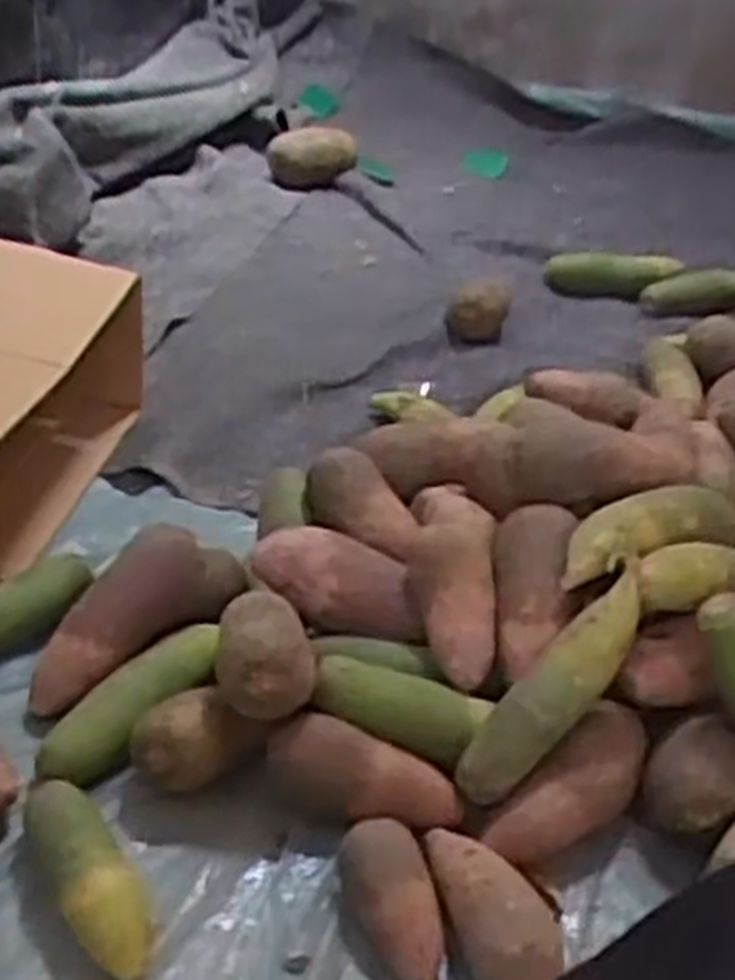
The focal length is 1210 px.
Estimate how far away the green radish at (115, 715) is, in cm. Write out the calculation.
Endpoints: (55, 778), (210, 623)
Actual size ≈ 16.4 cm
Apparent size = sqrt((210 - 55)^2 + (778 - 623)^2) = 219 px
Depth = focal length * actual size / apparent size = 1210 * 16.4 / 219 = 90.6 cm
